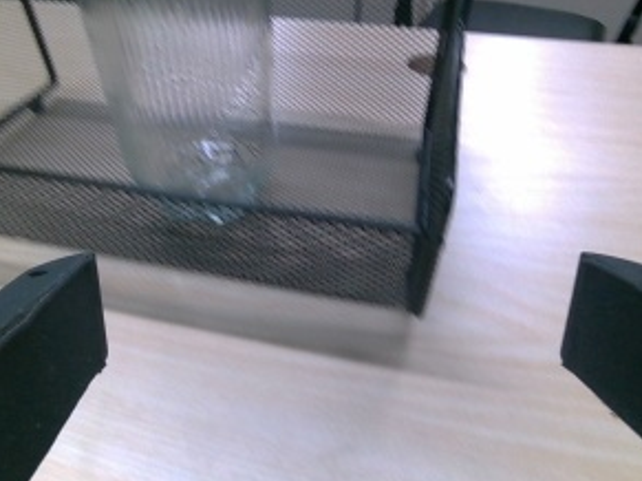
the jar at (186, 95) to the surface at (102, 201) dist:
2 inches.
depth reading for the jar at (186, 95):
7 inches.
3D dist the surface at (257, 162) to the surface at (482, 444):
6 inches.
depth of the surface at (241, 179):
9 inches.
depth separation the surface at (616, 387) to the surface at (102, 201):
4 inches.
